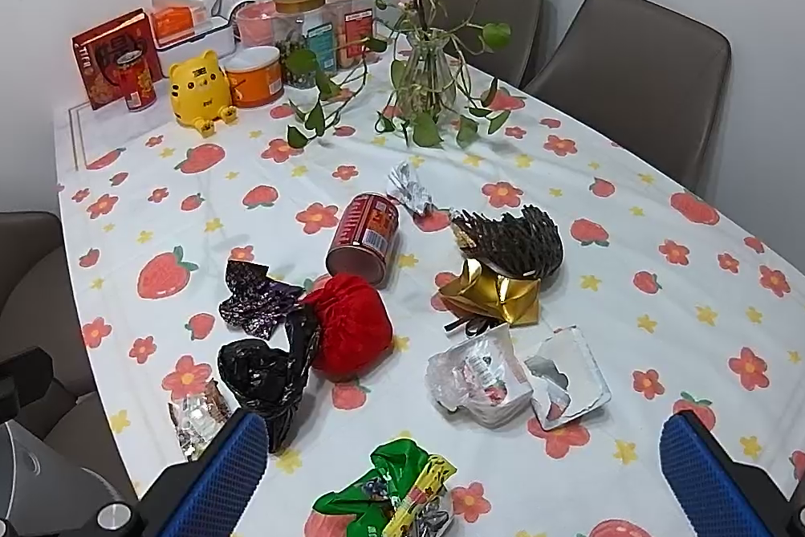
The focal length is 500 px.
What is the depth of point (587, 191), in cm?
66.7
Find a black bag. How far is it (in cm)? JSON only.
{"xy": [266, 380], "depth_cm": 36.9}
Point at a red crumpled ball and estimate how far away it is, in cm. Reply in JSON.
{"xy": [348, 334], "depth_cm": 42.3}
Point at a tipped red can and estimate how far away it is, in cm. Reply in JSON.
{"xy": [364, 240], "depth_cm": 49.1}
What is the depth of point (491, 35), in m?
0.62
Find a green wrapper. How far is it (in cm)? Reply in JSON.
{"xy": [387, 509], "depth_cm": 33.0}
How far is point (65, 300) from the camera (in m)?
0.82
